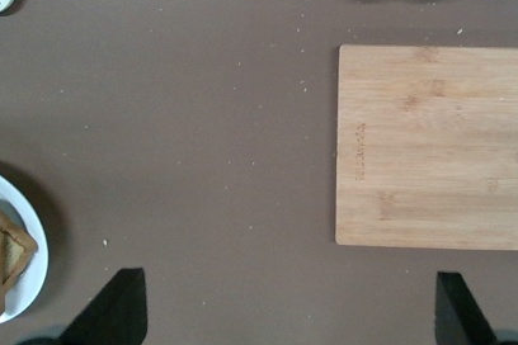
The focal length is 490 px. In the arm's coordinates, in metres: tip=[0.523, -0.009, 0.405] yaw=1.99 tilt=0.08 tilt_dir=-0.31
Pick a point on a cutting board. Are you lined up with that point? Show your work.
Cutting board: pixel (439, 127)
Going straight down, the gripper lands at: (335, 93)
Offset right in the image ≈ 0.118 m
Offset up in the image ≈ -0.038 m
Image right, in the arm's axes = (cos(yaw), sin(yaw)) = (cos(1.99), sin(1.99)) = (-0.407, 0.913)
Image up, in the arm's axes = (-sin(yaw), cos(yaw)) = (-0.913, -0.407)
Move = offset right × image right + offset up × image up = 0.118 × (-0.407, 0.913) + (-0.038) × (-0.913, -0.407) = (-0.013, 0.123) m
Goal = tip + move = (0.523, -0.009) + (-0.013, 0.123) = (0.510, 0.114) m
Distance to move = √((-0.013)² + 0.123²) = 0.124 m
Lined up (within 0.02 m)? 0.124 ≥ 0.02, so no
